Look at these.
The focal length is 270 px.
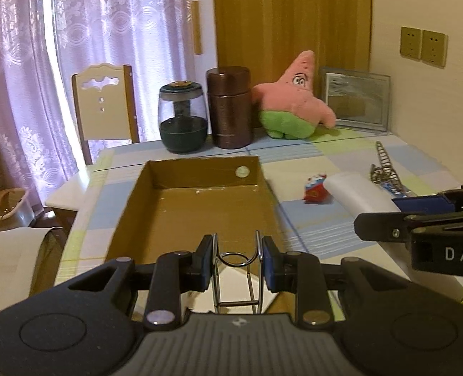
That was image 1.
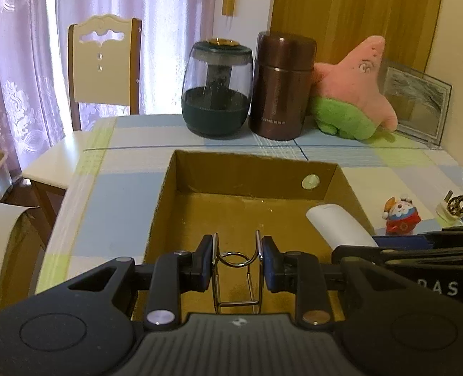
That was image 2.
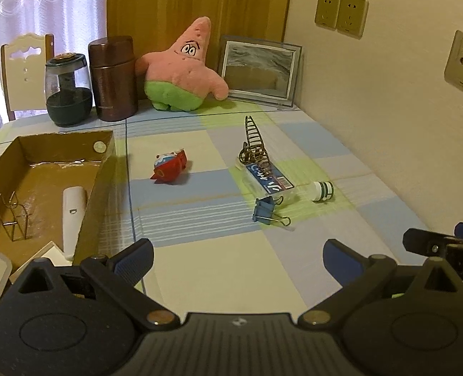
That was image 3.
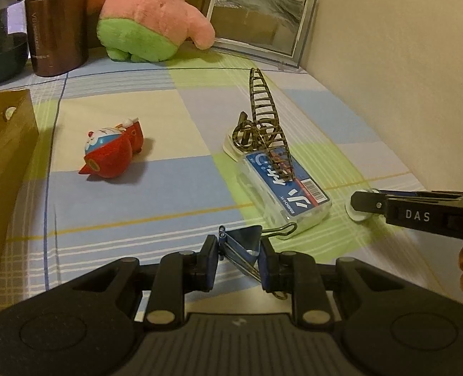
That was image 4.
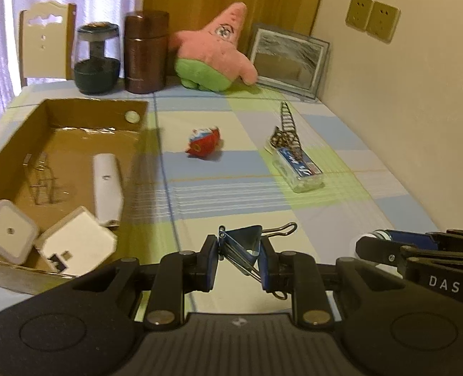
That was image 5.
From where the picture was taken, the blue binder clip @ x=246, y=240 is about 138 mm away.
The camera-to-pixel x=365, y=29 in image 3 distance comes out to 426 mm.
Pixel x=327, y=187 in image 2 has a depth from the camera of 349 mm.
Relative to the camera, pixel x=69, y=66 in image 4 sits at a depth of 350 mm.
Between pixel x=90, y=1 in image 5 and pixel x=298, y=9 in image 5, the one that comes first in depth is pixel x=298, y=9 in image 5.
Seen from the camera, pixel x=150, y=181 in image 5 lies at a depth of 388 mm.
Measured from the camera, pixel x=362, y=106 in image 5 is 575 mm away.
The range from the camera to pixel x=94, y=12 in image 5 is 1082 mm.
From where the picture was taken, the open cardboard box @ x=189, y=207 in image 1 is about 471 mm away.
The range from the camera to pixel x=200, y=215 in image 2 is 320 mm.
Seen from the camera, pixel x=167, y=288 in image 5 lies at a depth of 76 mm.
